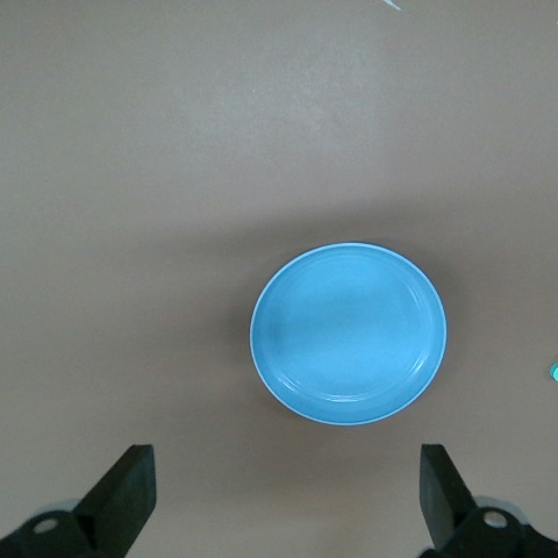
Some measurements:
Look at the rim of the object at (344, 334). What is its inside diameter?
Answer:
7.3 inches
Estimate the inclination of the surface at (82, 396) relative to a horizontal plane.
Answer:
0°
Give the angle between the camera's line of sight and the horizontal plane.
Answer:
75°
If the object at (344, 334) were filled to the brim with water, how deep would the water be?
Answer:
0.8 inches
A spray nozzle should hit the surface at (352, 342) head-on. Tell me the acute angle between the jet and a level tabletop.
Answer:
88°
